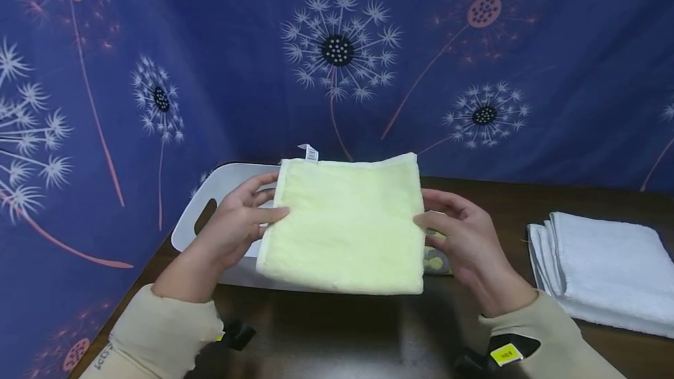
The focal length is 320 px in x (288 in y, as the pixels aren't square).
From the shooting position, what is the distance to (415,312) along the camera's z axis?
45.2 centimetres

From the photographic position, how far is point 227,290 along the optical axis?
485 mm

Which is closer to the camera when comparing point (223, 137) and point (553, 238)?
point (553, 238)

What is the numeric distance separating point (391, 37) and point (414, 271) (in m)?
0.380

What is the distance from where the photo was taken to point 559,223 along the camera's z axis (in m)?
0.540

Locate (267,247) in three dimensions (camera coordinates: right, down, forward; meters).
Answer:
(-0.071, 0.066, 0.328)

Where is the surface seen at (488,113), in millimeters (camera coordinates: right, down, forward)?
(269, -148, 556)

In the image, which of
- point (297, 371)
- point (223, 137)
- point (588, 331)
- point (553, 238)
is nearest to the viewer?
point (297, 371)

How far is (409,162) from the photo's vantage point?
15.46 inches

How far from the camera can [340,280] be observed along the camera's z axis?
323 mm

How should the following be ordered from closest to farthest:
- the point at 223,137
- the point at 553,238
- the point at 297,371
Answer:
the point at 297,371, the point at 553,238, the point at 223,137

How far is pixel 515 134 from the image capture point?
584 mm

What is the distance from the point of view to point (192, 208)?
0.475 meters

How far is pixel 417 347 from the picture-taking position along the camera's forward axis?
413mm

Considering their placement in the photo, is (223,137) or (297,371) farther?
(223,137)

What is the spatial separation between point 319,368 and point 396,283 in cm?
19.5

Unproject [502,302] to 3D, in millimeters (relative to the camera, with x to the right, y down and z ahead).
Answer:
(153, 116, 278)

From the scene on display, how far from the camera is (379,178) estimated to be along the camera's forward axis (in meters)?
0.383

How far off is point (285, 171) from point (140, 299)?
0.641ft

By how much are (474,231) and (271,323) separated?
0.322m

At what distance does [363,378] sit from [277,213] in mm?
262

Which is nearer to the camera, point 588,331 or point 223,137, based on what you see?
point 588,331

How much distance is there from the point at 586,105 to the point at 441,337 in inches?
18.89
